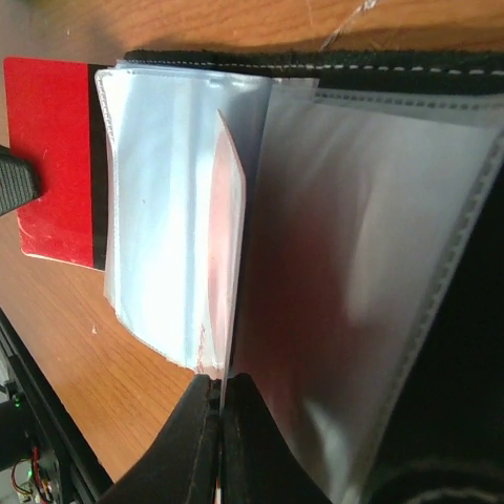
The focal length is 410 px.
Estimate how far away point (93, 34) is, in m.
0.178
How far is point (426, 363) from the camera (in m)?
0.079
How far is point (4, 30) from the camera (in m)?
0.295
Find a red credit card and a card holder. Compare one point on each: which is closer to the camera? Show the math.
Red credit card: at (56, 123), depth ~ 16.5 cm
Card holder: at (464, 422), depth ~ 7.5 cm
Compare the depths: 7.5 < 16.5
Closer: card holder
